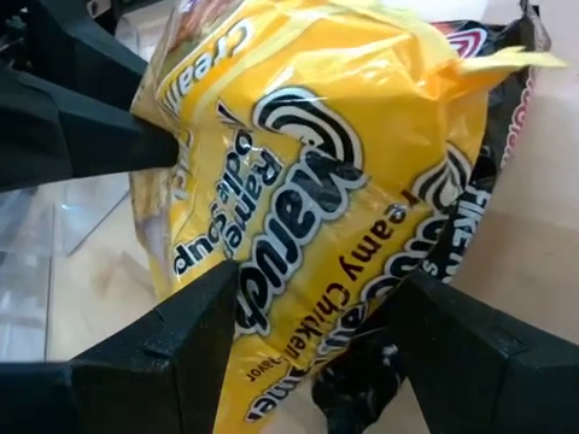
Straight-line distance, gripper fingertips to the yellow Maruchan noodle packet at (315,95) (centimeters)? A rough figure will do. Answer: 5cm
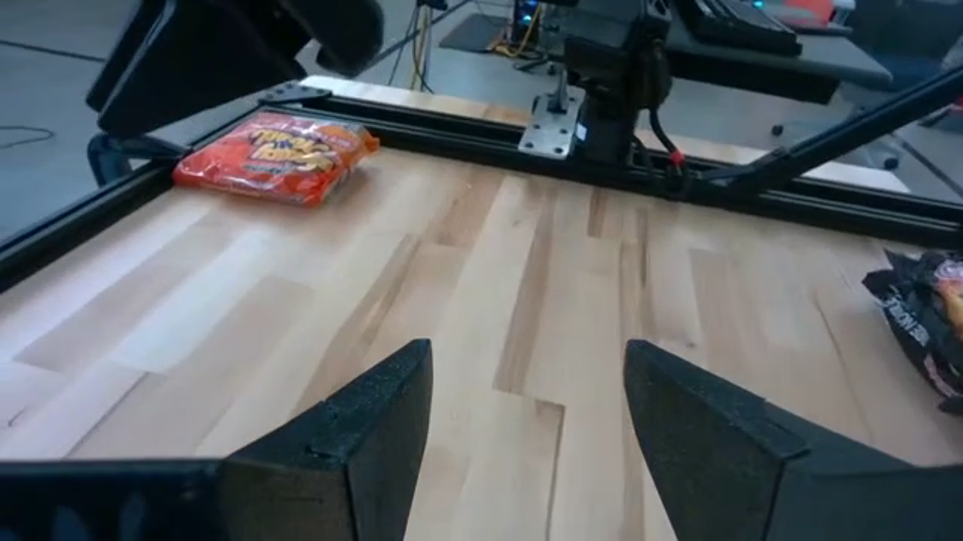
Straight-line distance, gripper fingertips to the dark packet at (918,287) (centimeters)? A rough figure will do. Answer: 35cm
